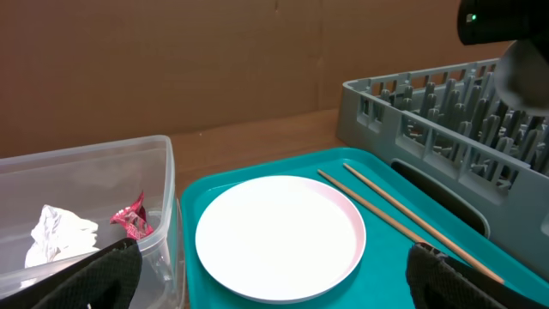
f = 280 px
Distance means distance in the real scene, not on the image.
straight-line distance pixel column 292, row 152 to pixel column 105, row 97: 0.37 metres
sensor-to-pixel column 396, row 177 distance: 0.40 metres
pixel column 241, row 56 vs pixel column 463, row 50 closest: pixel column 241, row 56
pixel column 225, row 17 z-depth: 0.52 metres
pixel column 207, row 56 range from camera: 0.54 metres
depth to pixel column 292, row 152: 0.50 metres
